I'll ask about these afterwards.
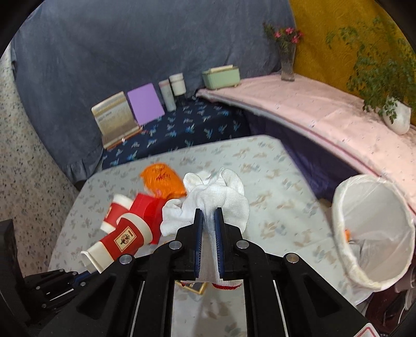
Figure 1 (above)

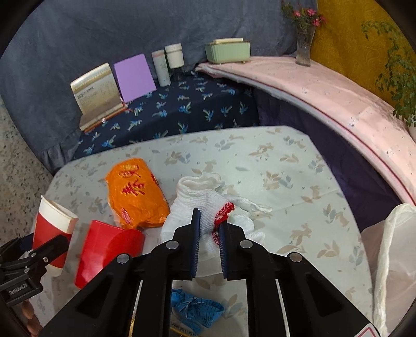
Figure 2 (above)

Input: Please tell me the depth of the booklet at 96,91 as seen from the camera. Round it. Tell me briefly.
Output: 21 inches, roughly.
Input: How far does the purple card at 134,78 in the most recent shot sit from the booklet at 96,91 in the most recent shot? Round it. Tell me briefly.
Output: Roughly 8 inches in a straight line.
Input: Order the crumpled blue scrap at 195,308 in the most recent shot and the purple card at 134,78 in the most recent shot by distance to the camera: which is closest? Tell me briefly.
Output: Going with the crumpled blue scrap.
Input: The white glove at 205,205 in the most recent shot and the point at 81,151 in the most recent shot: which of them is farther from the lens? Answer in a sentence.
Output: My answer is the point at 81,151 in the most recent shot.
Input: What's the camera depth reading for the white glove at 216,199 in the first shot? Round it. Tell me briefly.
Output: Somewhere near 6 inches.
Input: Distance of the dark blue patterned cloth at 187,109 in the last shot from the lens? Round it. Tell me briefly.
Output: Close to 19 inches.
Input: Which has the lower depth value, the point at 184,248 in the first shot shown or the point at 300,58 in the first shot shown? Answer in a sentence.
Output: That would be the point at 184,248 in the first shot shown.
